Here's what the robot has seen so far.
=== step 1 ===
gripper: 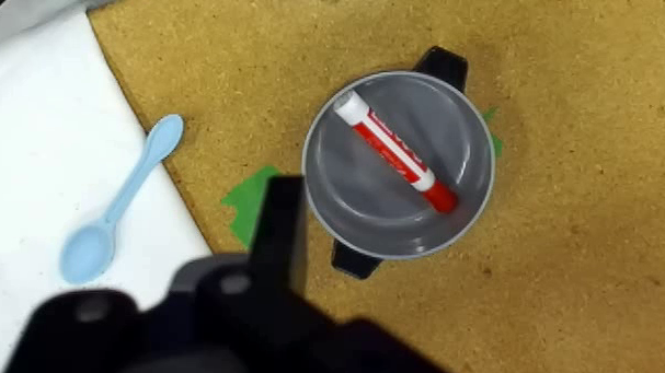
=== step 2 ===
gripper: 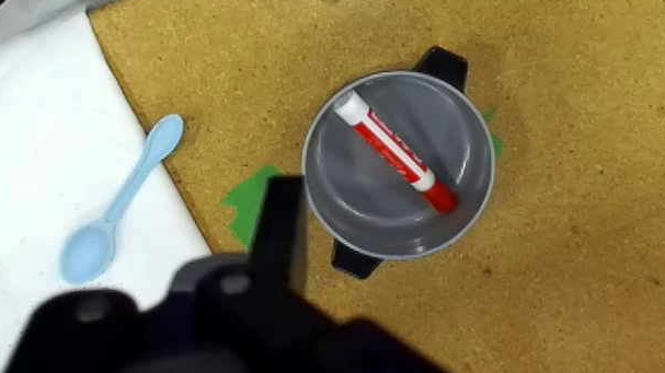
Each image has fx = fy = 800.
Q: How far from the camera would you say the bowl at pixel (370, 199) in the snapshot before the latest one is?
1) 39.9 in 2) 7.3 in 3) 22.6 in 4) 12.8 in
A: 3
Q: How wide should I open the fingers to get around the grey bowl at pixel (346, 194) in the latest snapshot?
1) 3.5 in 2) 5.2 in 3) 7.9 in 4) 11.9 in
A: 2
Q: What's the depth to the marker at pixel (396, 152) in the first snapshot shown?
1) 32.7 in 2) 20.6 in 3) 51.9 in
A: 2
